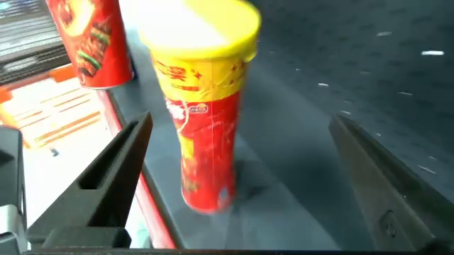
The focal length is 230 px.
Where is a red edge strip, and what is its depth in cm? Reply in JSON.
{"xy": [163, 241], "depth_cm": 24.9}
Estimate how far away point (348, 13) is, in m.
0.304
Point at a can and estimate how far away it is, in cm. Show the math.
Location: (87, 18)
Edge pixels: (65, 46), (125, 34)
Apparent span = √((125 − 65)² + (46 − 34)²) = 61 px
Real span ≈ 6.7 cm
Depth = focal length × real span / apparent span = 230 × 6.7 / 61 = 25.3 cm
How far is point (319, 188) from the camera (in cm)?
29.8
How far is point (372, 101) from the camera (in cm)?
32.0
